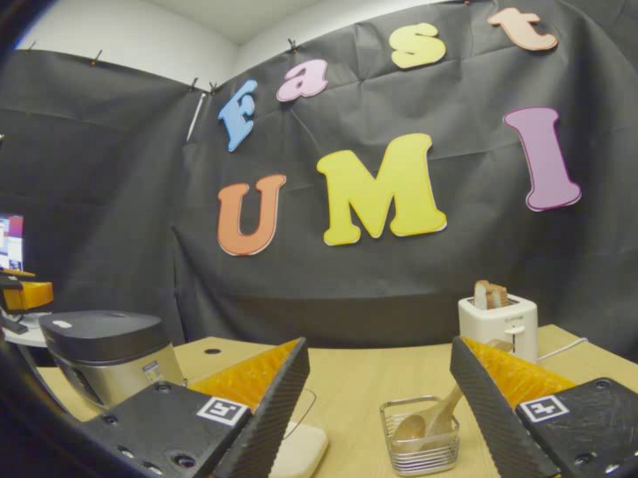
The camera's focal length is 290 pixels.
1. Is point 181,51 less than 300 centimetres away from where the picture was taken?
yep
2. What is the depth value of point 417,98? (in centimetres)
74.1 centimetres
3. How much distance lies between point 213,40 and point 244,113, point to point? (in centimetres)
170.1 centimetres
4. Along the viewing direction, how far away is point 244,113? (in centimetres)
118.5 centimetres
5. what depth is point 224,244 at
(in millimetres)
1082 millimetres
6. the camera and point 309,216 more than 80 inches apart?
nope
